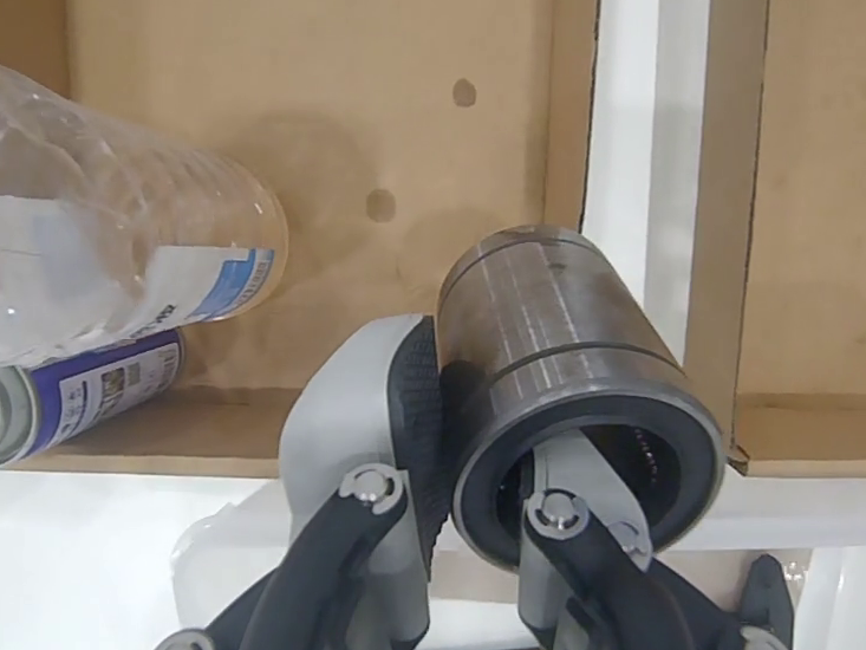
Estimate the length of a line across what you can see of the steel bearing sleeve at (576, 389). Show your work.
Real size ~ 5.2 cm
Edge pixels: (443, 410), (683, 373)
Apparent size = sqrt((683 - 443)**2 + (410 - 373)**2) = 243 px
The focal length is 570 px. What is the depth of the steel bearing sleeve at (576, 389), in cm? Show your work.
Distance = focal length * real size / apparent size = 570 * 5.2 / 243 = 12.2 cm
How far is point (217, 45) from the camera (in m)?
0.23
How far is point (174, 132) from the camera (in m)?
0.23
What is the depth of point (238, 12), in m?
0.23
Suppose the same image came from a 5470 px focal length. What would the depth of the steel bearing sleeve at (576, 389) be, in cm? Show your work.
Distance = focal length * real size / apparent size = 5470 * 5.2 / 243 = 117.1 cm
